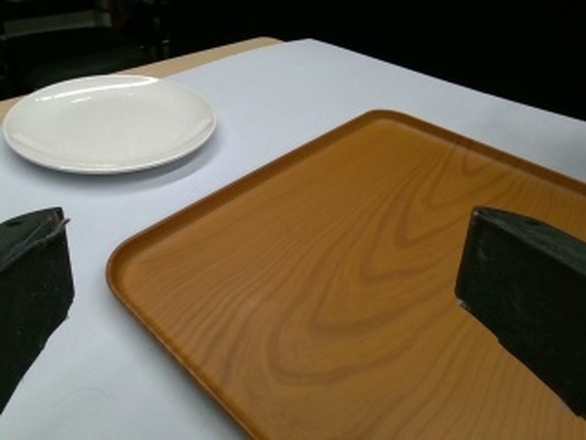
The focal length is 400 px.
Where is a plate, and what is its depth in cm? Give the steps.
Position in the image: (108, 120)
Opposite edges: (2, 123), (215, 123)
Size in pixels = 215 - 2 = 213 px
Real size ~ 19.5 cm
Distance = focal length * real size / size in pixels = 400 * 19.5 / 213 = 36.6 cm
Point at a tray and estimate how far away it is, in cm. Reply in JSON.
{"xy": [398, 211], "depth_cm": 32.4}
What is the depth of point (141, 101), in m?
0.438
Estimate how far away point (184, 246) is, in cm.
27.5
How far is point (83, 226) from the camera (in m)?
0.287
